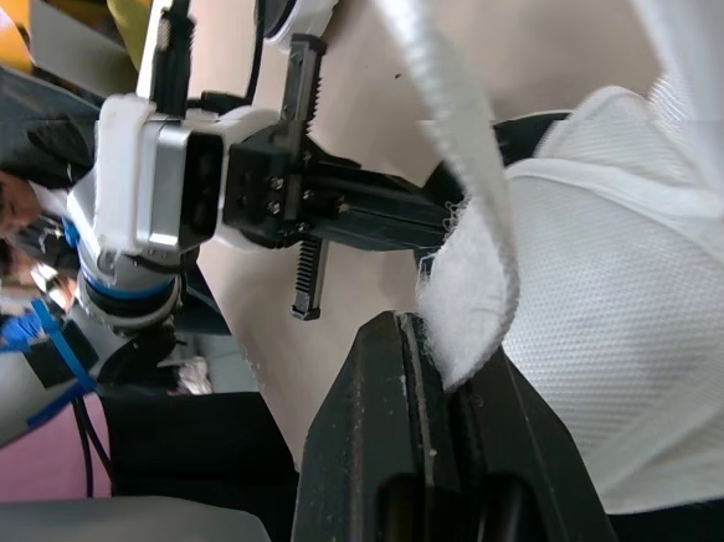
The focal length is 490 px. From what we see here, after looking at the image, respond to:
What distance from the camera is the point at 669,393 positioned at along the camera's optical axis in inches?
4.15

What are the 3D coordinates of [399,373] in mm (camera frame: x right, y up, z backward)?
(5, -14, -66)

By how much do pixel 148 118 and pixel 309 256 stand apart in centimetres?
9.0

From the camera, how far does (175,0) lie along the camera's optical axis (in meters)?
0.163

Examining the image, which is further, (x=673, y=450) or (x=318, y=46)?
(x=318, y=46)

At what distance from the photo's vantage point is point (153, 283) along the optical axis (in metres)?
0.303

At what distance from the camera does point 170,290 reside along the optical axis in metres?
0.328

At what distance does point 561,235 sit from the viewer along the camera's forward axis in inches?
5.76

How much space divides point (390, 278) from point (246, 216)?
95mm

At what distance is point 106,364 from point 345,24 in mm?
281

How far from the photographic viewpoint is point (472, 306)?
65 mm

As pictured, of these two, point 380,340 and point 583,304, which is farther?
point 583,304

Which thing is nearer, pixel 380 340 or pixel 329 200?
pixel 380 340

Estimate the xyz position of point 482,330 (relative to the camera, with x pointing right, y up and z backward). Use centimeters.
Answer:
(1.6, -0.8, -6.3)

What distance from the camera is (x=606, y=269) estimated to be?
13.0cm

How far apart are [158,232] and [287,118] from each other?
0.207 ft

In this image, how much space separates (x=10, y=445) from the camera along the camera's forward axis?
33.1 cm

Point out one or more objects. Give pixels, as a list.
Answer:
- strap [472, 213]
